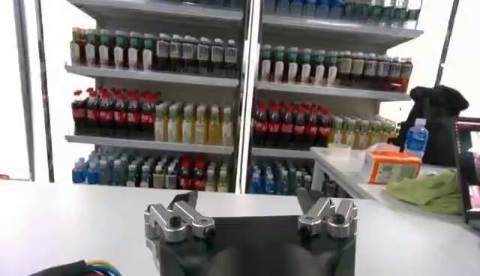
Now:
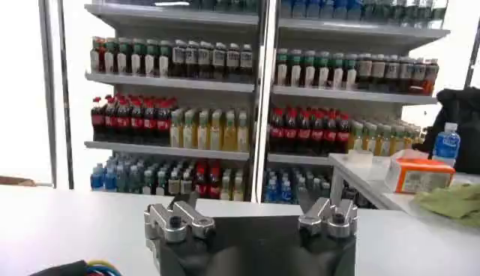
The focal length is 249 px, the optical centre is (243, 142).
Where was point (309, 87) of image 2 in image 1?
[292, 83]
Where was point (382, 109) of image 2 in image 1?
[361, 105]
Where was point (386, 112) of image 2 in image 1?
[364, 108]
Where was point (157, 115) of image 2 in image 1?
[141, 109]
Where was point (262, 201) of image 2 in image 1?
[246, 193]
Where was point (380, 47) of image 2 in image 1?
[359, 45]
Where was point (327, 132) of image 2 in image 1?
[309, 126]
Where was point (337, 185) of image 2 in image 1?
[317, 177]
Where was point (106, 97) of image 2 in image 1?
[88, 90]
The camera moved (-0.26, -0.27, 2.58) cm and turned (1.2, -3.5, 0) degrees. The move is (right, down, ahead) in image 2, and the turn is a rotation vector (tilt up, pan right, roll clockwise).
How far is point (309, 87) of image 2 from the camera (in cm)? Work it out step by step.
Same point in image 1: (292, 83)
Lens distortion: small
Corrected for the turn = (292, 83) rotated by (-1.2, 3.5, 0) degrees = (308, 88)
Disparity in x = 308 - 309 = -1 px, too small to triangulate
Depth: about 130.6 cm
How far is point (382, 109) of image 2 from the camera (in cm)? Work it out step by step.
Same point in image 1: (361, 105)
Lens distortion: small
Corrected for the turn = (361, 105) rotated by (-1.2, 3.5, 0) degrees = (380, 109)
Disparity in x = 380 - 382 = -2 px, too small to triangulate
Depth: about 162.8 cm
